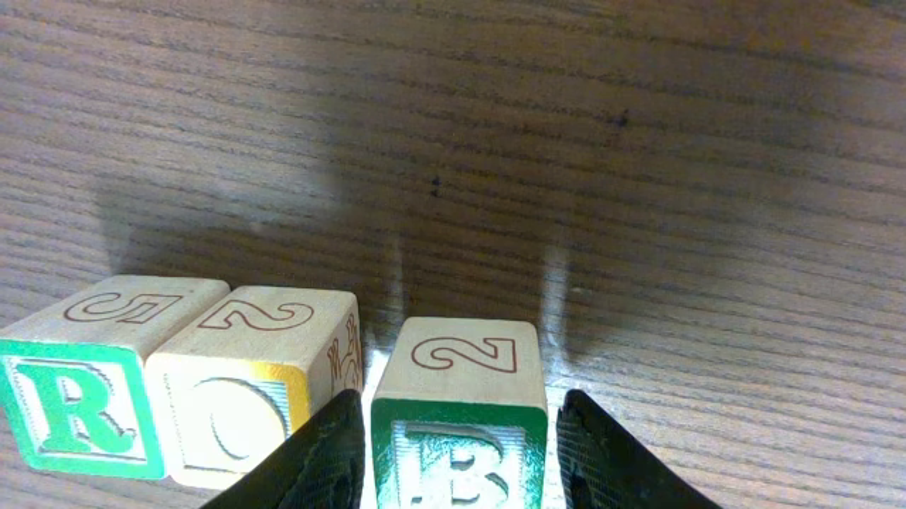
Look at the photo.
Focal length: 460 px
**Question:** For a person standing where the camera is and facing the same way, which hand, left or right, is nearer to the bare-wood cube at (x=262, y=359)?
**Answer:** left

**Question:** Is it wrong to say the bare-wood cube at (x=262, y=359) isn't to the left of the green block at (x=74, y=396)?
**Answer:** no

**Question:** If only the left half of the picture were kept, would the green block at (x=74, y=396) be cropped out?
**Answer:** no

